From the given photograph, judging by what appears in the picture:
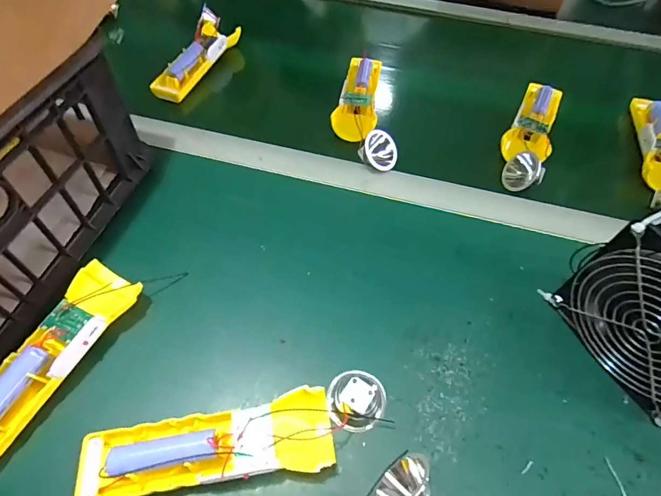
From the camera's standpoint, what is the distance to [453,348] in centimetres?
33.4

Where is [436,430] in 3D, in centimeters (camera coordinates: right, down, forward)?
(7.9, 13.5, 29.8)

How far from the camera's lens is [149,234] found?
389 millimetres

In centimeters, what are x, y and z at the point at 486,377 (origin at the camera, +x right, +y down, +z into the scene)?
(12.5, 10.3, 32.1)

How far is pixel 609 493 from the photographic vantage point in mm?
278

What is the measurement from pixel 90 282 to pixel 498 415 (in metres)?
0.34

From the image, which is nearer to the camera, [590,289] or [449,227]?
[590,289]

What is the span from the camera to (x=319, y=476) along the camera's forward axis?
0.28 meters

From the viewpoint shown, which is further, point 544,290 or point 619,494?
point 544,290

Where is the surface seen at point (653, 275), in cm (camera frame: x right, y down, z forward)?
(21.8, 1.8, 27.1)

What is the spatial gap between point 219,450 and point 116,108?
0.31m

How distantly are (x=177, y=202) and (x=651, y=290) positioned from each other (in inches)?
16.06

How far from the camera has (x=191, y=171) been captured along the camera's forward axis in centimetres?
42.9

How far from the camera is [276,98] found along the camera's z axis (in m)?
1.35

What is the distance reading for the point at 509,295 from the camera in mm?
364

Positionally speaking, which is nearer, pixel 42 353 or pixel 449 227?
pixel 42 353

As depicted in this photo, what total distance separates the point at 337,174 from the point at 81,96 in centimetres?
24.3

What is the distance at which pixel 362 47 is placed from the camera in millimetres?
1202

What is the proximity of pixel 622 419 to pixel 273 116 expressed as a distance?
1.29 m

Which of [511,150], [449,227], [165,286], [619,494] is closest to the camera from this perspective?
[619,494]

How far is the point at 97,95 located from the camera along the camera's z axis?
33.8 centimetres

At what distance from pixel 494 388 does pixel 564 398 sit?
0.06 metres

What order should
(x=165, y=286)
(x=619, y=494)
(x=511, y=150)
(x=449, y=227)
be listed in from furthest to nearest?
(x=511, y=150) → (x=449, y=227) → (x=165, y=286) → (x=619, y=494)
